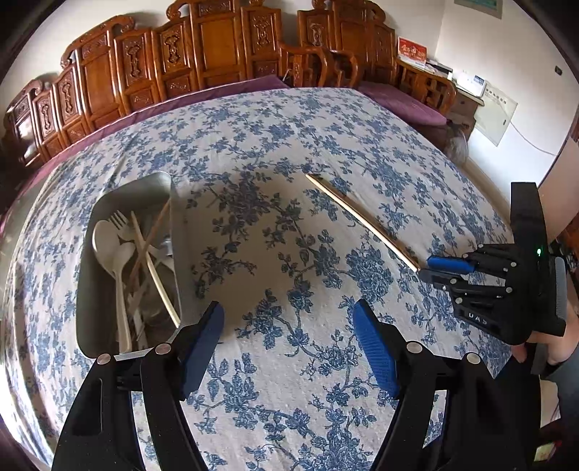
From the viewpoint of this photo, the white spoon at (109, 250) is 0.190 m away.
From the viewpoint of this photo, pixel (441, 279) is 0.194 m away.
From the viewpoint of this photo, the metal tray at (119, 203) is 0.231 m away.
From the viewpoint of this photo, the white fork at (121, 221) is 0.233 m away.
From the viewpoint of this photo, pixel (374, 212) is 0.276 m away.
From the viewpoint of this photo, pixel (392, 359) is 0.069 m away.
